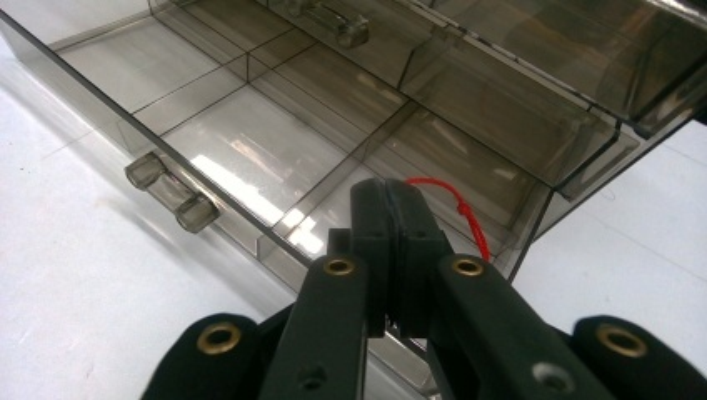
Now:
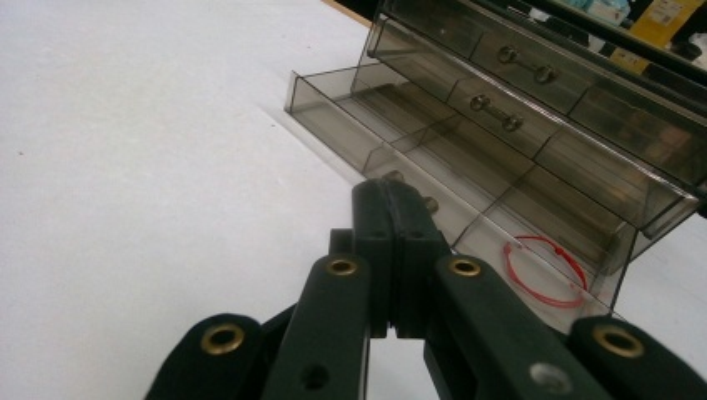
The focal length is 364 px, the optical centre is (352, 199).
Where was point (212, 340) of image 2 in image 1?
on the gripper
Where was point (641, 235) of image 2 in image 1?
[557, 197]
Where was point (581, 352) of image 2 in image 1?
on the gripper
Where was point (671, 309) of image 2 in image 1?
[603, 277]
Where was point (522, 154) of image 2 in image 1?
[383, 82]
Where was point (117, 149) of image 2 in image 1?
out of view
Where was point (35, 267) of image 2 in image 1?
out of view
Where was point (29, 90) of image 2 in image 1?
out of view
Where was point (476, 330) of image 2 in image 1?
on the gripper
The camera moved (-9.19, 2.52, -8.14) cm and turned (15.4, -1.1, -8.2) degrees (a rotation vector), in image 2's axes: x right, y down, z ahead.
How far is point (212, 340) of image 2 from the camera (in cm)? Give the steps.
Same point in image 1: it moves with the camera, so can't triangulate
Estimated depth: about 5.7 cm
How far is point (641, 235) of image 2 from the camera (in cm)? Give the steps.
Same point in image 1: (557, 197)
Lens distortion: small
Without the rotation = (557, 197) rotated by (-15.4, 1.1, 8.2) degrees = (567, 330)
Shift in y = 330 - 235 = 95 px
Pixels from centre = 330 - 199 = 131 px
Depth = (focal length * move down - pixels from centre * move ahead) / shift = (364 * 2.52 - 131 * (-8.14)) / 95 = (917.28 - (-1066.34)) / 95 = 1983.62 / 95 = 20.9 cm
